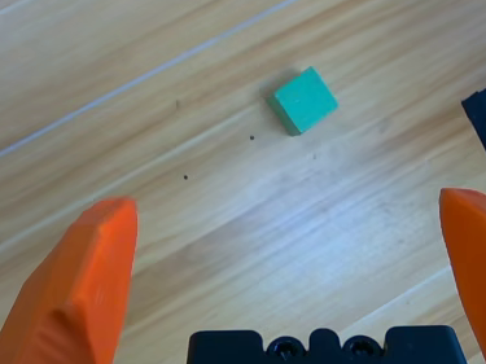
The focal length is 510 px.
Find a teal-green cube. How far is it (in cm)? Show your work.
Location: (303, 101)
Opposite edges: (289, 83), (317, 122)
Apparent span = √((317 - 289)² + (122 - 83)²) = 48 px
Real span ≈ 3.9 cm
Distance from the camera = focal length · real span / apparent span = 510 · 3.9 / 48 = 41.4 cm
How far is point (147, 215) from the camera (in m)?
0.438
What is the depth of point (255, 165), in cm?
44.9
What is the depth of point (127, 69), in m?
0.430
